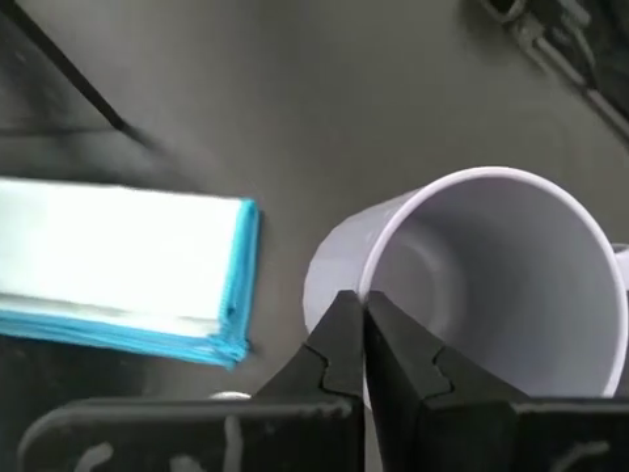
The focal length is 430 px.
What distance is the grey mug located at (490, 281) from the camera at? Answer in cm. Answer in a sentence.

The camera is separated from the grey mug located at (490, 281) by 16.5 cm.

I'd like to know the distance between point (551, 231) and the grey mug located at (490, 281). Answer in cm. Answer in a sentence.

The direct distance between point (551, 231) and the grey mug located at (490, 281) works out to 4.1 cm.

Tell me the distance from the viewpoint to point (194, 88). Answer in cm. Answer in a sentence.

The depth of point (194, 88) is 31.5 cm.

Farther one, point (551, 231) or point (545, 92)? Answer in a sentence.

Of point (551, 231) and point (545, 92), the camera is farther from point (545, 92).

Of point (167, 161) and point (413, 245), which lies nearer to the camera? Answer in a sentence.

In this photo, of point (167, 161) and point (413, 245), the one closer to the camera is point (413, 245).

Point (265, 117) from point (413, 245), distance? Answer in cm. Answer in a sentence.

A string stretched from point (265, 117) to point (413, 245) would measure 16.8 cm.

